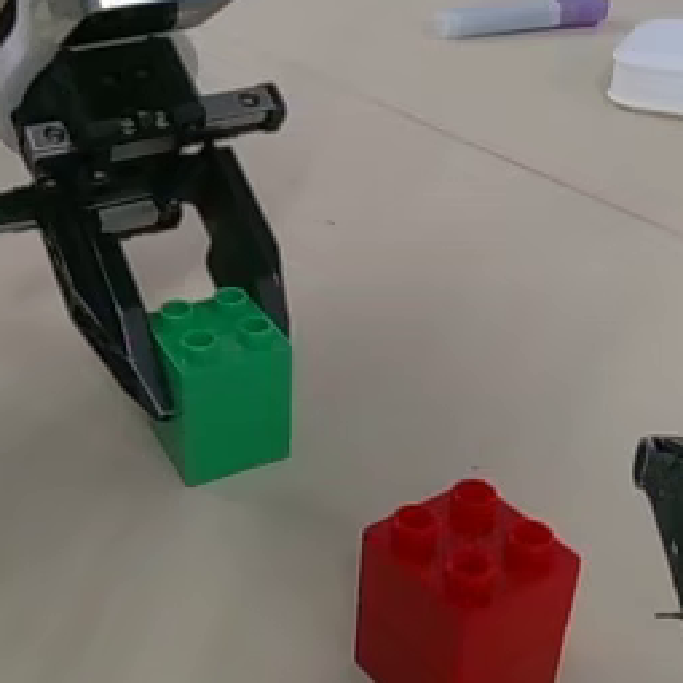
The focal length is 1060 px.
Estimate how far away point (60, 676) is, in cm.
22.8
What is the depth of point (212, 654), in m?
0.233
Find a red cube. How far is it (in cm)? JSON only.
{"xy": [467, 587], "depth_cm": 19.7}
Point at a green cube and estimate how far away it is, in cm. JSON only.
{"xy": [223, 346], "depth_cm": 27.6}
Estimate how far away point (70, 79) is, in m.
0.287
